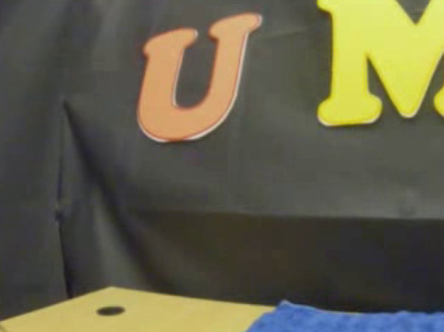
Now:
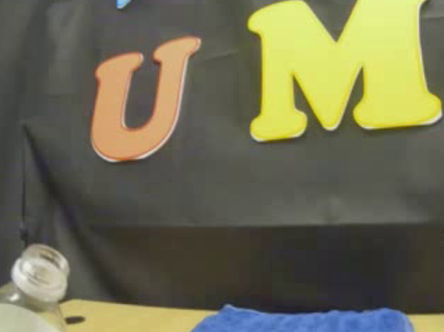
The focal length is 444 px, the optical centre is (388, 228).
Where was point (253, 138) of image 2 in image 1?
[320, 123]
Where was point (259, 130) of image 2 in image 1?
[327, 114]
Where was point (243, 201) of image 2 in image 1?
[309, 190]
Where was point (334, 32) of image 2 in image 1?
[413, 14]
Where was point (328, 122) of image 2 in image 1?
[406, 109]
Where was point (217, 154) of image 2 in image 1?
[279, 138]
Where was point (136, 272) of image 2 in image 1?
[181, 261]
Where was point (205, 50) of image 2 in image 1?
[267, 28]
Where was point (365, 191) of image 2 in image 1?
out of view
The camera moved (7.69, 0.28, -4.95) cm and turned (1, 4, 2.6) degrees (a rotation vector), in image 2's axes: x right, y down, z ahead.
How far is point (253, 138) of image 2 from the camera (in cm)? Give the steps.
Same point in image 1: (320, 123)
Lens distortion: too large to triangulate
Estimated depth: about 79.5 cm
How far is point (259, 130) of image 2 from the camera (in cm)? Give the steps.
Same point in image 1: (327, 114)
Lens distortion: too large to triangulate
Estimated depth: about 79.4 cm
